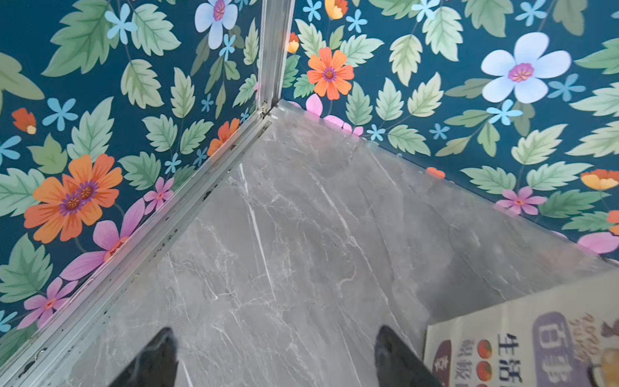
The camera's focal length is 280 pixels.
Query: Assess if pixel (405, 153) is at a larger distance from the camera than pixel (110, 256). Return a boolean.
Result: true
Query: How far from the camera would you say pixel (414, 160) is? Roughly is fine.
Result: 55 cm
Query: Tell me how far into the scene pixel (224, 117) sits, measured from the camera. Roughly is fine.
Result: 49 cm
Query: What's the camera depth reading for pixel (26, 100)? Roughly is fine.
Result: 20 cm
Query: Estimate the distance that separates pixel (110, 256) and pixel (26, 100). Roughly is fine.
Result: 23 cm
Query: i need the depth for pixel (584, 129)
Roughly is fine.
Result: 41 cm
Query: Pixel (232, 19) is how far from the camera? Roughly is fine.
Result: 39 cm
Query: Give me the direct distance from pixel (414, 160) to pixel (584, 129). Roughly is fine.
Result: 22 cm
